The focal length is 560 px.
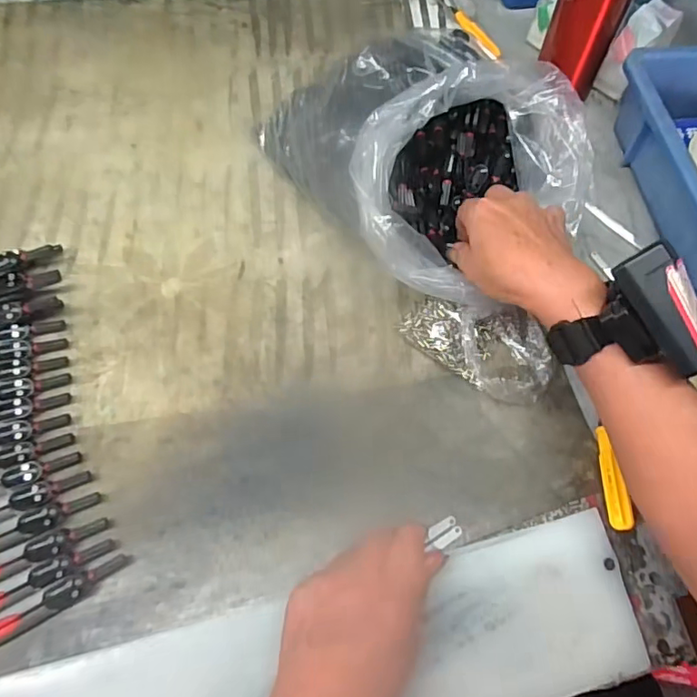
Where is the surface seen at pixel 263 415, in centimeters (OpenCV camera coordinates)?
(-5.6, 4.4, 40.4)

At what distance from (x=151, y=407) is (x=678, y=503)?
0.334 metres

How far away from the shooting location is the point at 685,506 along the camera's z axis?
0.275 metres

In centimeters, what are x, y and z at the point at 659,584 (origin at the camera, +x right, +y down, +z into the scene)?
(20.5, 15.3, 35.2)

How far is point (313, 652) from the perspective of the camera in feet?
0.987

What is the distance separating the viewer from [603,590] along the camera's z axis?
34.6 centimetres

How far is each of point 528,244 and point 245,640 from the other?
0.287 m

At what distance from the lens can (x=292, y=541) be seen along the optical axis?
0.370 metres

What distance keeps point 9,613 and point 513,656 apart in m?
0.287

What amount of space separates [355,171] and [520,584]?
0.933ft

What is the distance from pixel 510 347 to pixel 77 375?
30.6 cm

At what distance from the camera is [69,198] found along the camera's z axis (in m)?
0.473

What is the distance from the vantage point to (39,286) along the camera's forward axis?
0.420m

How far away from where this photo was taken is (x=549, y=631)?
33.8cm

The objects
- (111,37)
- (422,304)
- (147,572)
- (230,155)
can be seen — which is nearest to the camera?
(147,572)

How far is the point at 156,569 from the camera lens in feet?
1.199

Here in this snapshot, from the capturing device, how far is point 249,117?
0.504 m

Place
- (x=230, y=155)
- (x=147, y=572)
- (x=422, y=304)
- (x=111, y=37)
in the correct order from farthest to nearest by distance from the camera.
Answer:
(x=111, y=37), (x=230, y=155), (x=422, y=304), (x=147, y=572)

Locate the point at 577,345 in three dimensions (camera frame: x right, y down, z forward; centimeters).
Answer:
(13.4, -0.2, 30.8)

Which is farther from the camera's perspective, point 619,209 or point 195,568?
point 619,209

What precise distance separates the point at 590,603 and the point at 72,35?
25.16 inches

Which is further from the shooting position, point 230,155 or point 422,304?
point 230,155

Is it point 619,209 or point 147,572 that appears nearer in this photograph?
point 147,572
